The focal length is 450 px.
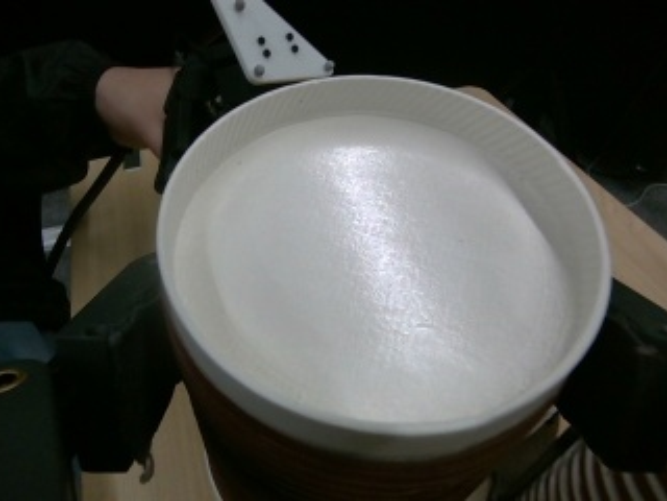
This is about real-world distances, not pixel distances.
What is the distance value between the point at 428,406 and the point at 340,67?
53.44 inches

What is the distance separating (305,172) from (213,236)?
0.075 feet

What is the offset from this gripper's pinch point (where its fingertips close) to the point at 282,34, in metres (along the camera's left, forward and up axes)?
(0.033, 0.137, 0.128)

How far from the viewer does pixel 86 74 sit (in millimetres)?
334

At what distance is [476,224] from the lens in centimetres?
8.7

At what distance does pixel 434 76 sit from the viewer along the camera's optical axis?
1.442 meters

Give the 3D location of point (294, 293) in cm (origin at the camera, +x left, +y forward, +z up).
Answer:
(0.7, 7.7, -0.7)

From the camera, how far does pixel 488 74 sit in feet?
4.968

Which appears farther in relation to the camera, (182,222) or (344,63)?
(344,63)

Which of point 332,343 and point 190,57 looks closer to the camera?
point 332,343

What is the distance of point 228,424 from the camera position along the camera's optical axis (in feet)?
0.211

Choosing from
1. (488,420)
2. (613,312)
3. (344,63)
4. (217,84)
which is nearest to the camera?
(488,420)

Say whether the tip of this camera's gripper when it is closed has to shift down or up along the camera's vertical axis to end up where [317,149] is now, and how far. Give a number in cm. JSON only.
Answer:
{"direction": "up", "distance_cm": 2.9}

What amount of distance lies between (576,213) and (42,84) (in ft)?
1.248

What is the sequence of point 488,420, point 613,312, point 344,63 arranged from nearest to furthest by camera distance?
point 488,420
point 613,312
point 344,63

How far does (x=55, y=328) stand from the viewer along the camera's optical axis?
427 mm

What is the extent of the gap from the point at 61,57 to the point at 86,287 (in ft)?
0.679

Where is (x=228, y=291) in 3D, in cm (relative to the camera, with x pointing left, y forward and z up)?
(1.8, 7.5, -0.7)

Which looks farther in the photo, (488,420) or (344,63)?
(344,63)

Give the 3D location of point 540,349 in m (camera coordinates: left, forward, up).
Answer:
(-0.033, 0.073, -0.016)

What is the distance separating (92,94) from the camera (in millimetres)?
336

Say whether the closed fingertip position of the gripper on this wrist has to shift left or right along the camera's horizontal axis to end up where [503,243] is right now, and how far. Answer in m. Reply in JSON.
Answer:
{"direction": "right", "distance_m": 0.027}

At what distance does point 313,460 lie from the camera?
59 millimetres

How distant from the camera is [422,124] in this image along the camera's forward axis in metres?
0.099

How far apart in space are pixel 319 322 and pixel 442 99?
0.055 m

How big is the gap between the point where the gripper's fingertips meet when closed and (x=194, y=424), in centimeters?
28.5
